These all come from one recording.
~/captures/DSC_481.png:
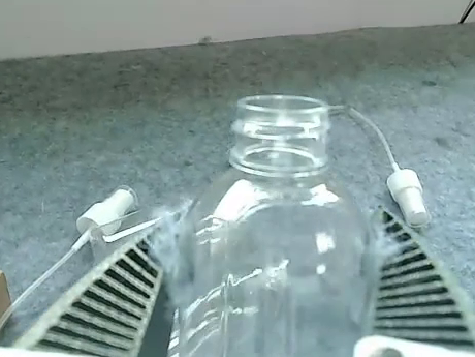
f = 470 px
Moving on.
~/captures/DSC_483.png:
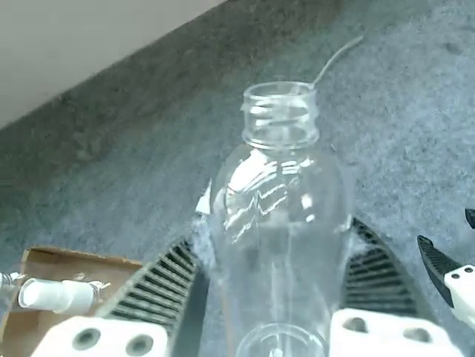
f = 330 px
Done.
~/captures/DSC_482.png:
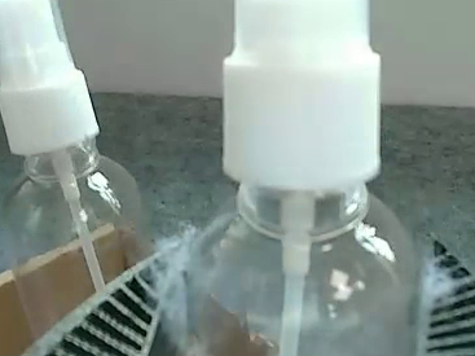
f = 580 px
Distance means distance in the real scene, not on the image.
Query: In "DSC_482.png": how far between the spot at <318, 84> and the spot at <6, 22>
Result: 9.1 cm
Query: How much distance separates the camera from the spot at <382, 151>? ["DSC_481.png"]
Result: 41.6 cm
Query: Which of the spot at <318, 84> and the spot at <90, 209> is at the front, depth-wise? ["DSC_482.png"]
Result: the spot at <318, 84>
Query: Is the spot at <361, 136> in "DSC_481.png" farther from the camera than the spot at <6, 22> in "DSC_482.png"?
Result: yes
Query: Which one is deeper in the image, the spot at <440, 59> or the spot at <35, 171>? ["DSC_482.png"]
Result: the spot at <440, 59>
